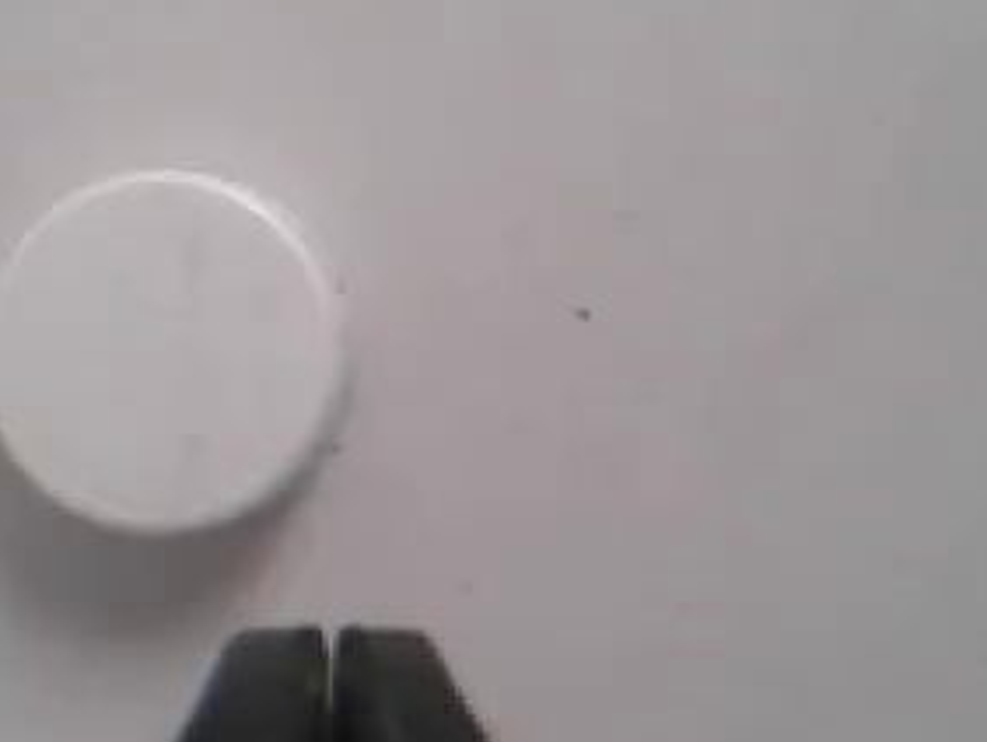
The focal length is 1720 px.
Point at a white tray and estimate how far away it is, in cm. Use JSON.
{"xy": [894, 64], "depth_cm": 19.3}
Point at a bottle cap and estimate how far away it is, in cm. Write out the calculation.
Location: (162, 344)
Endpoints: (164, 169), (164, 537)
Span in pixels = 537 - 169 = 368 px
True span ≈ 4.2 cm
Distance = focal length * true span / span in pixels = 1720 * 4.2 / 368 = 19.6 cm
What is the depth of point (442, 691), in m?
0.106
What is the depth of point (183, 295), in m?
0.197
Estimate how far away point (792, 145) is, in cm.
19.4
